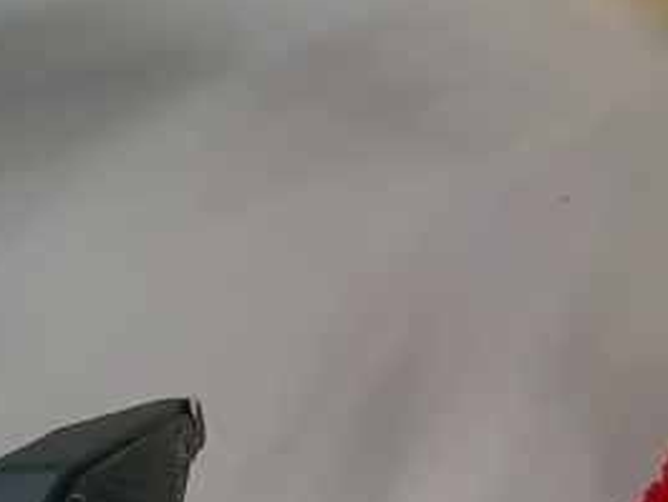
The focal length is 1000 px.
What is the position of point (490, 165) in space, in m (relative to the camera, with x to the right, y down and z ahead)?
(0.045, -0.025, 0.287)

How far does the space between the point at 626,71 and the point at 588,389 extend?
14.2 cm

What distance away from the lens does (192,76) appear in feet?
1.102

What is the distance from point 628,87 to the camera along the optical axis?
31.4 cm

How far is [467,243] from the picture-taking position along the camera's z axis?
0.856ft

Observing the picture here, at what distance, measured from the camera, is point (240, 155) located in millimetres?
299

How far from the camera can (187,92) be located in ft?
1.080

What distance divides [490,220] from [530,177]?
0.074 ft

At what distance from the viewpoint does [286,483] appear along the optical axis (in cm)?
21.0

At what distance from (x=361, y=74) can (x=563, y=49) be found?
68mm

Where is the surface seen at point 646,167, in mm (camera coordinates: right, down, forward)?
(90, -24, 281)

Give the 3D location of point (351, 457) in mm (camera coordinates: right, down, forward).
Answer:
(4, 44, 212)

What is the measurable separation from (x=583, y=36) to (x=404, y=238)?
123 mm

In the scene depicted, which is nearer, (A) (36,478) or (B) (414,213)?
(A) (36,478)

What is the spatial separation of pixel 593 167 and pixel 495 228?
4.0 centimetres

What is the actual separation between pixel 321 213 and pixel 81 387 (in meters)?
0.079

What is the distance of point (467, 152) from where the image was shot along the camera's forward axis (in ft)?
0.960

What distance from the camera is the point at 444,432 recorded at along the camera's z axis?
0.214 meters

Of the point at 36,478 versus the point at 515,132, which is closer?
the point at 36,478

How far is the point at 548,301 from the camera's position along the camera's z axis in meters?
0.242
